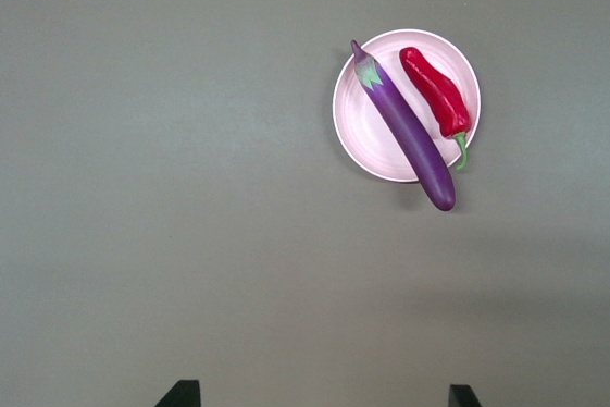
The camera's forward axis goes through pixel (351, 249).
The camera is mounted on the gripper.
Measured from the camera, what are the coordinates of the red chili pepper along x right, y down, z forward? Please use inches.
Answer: (4.5, -8.2, 21.5)
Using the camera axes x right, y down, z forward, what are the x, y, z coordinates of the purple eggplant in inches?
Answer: (3.2, -5.5, 21.2)
